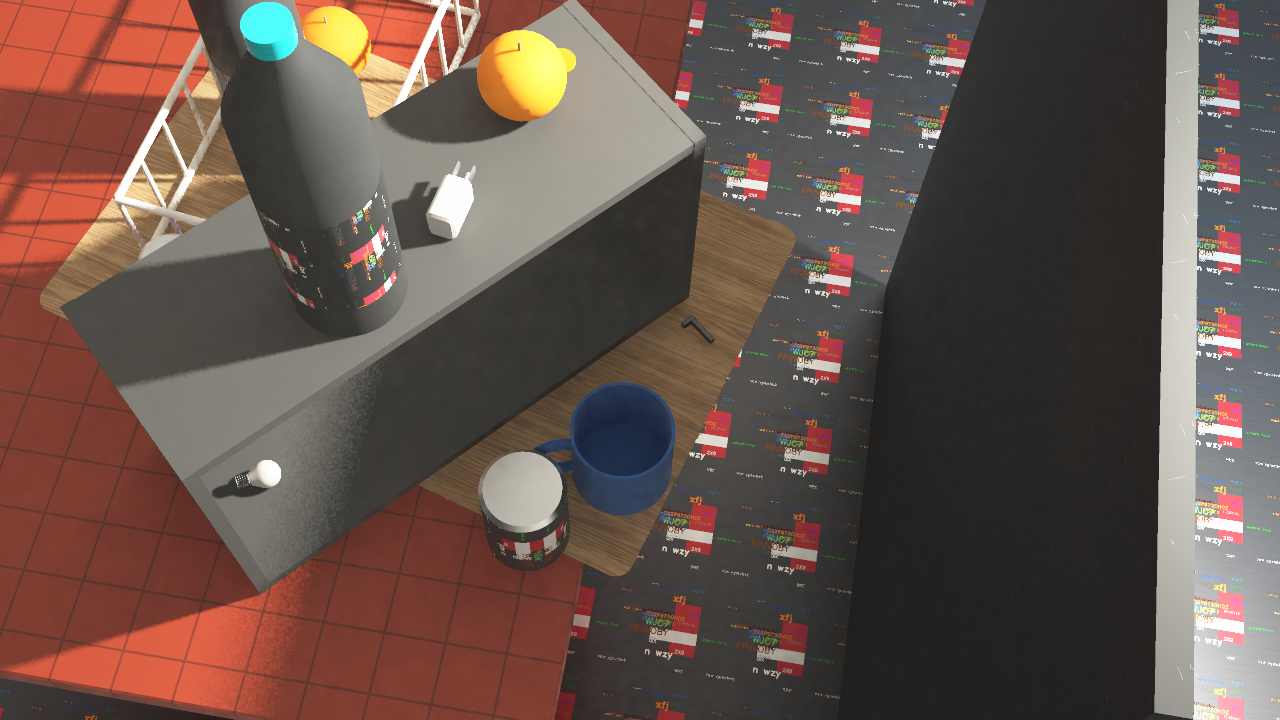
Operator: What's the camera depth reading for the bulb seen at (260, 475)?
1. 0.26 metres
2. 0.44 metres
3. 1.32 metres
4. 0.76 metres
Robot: 3
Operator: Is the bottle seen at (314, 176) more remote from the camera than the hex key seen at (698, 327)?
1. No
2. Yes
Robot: 1
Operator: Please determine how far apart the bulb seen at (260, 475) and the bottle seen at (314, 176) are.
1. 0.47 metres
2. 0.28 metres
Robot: 1
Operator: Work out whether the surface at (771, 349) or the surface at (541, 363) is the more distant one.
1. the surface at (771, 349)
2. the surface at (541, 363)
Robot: 1
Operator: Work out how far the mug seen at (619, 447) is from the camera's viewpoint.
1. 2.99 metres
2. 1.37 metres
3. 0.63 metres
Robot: 2
